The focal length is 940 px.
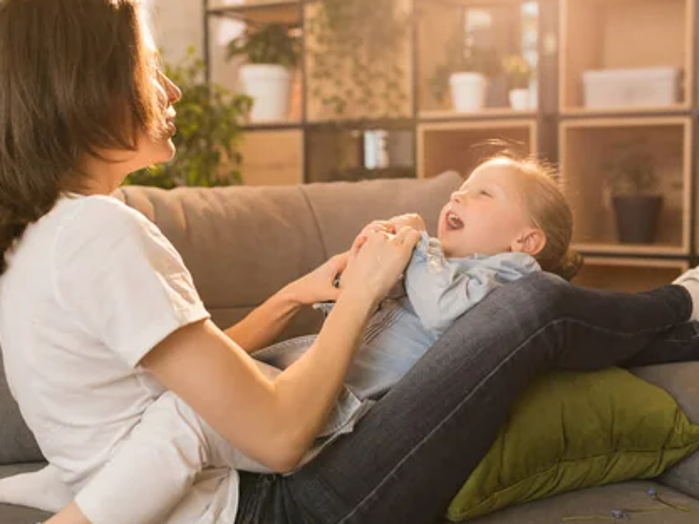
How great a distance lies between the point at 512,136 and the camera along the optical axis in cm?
335

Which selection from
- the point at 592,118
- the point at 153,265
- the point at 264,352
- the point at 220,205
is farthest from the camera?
the point at 592,118

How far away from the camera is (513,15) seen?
3505 mm

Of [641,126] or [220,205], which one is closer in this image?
[220,205]

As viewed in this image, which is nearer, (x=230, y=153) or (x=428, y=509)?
(x=428, y=509)

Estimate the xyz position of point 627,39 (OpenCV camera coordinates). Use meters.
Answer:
(1.01, -0.81, 3.42)

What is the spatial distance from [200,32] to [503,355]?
3057 millimetres

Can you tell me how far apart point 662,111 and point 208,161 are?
1569mm

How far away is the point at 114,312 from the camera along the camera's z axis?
105cm

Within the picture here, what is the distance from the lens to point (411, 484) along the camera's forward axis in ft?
4.12

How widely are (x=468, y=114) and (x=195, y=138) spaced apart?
3.21ft

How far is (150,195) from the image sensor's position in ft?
6.30

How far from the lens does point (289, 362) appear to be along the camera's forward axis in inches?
59.6

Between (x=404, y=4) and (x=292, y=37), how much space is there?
572 millimetres

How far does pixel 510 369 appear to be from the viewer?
131cm

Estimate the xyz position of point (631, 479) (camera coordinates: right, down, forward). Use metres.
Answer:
(0.47, 0.36, 1.56)

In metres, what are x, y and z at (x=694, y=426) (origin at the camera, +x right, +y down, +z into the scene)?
(0.56, 0.27, 1.51)

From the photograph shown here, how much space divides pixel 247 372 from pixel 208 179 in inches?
93.5

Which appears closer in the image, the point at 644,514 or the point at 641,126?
the point at 644,514

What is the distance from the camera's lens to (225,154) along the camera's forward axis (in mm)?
3814

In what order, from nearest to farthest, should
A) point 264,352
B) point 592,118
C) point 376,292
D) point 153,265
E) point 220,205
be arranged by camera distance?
point 153,265 < point 376,292 < point 264,352 < point 220,205 < point 592,118

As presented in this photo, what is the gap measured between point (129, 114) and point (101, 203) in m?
0.14

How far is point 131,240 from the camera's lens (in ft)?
3.47
